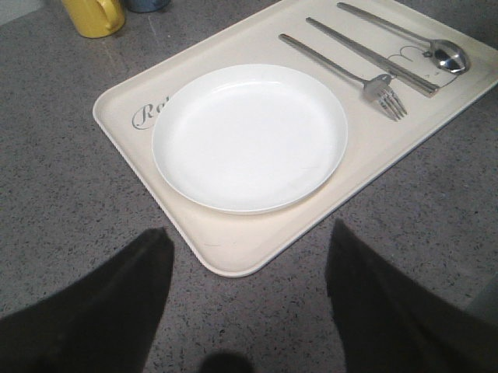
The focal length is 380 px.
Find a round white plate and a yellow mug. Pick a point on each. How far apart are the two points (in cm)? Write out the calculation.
Round white plate: pixel (251, 136), depth ~ 37.8 cm
Yellow mug: pixel (97, 19), depth ~ 48.7 cm
Gap in the image plane ~ 25.1 cm
Depth gap = 48.7 - 37.8 = 10.9 cm
Total distance = sqrt(gap in the image plane**2 + depth gap**2) = sqrt(25.1**2 + 10.9**2) = 27.4 cm
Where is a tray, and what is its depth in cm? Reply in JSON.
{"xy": [234, 245], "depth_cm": 31.2}
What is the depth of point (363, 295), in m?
0.093
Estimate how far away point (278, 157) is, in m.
0.360
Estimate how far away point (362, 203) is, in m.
0.326
